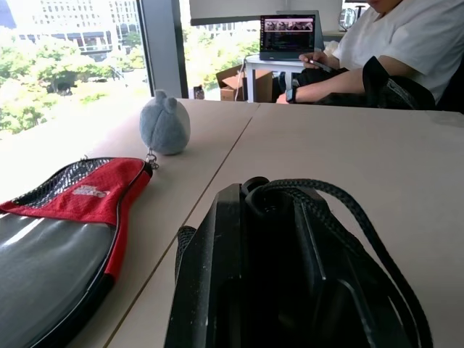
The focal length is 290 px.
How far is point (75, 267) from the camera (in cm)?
20.6
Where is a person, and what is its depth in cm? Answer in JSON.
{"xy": [399, 43], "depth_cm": 77.3}
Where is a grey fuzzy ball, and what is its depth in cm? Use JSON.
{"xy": [164, 125], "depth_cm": 35.5}
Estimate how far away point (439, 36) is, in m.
0.740
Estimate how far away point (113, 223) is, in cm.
24.4
